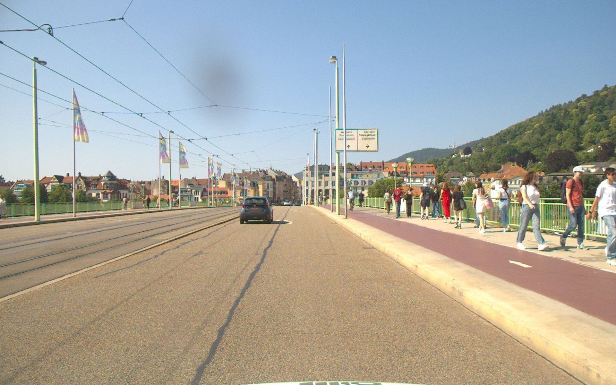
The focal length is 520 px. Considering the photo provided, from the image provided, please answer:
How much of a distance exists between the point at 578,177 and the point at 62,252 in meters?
12.9

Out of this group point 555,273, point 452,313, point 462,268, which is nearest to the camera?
point 452,313

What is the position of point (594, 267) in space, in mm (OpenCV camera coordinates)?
(4731, 1252, 8721)

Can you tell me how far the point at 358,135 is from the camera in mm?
36411

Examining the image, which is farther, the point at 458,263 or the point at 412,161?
the point at 412,161

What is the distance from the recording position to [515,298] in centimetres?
654

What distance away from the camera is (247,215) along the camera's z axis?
2809cm

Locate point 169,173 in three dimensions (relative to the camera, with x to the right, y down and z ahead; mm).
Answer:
(-20565, -2230, 74228)

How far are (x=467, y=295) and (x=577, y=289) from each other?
1425 mm

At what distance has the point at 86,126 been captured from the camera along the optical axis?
4220cm

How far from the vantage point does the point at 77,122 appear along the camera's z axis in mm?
42130

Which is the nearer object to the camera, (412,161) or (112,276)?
(112,276)

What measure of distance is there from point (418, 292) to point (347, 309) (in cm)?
155

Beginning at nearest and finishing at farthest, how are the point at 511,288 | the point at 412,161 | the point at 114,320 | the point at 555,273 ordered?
the point at 114,320 < the point at 511,288 < the point at 555,273 < the point at 412,161

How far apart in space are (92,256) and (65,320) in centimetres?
655

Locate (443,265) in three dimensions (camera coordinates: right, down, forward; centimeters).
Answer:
(241, 134, 957)

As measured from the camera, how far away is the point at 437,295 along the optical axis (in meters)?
7.75

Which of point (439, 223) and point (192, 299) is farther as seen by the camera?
point (439, 223)

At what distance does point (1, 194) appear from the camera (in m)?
38.0

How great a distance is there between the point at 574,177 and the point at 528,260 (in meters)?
3.17

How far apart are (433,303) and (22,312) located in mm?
5425

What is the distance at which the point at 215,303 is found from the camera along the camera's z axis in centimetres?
720

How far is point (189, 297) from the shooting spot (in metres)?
7.60
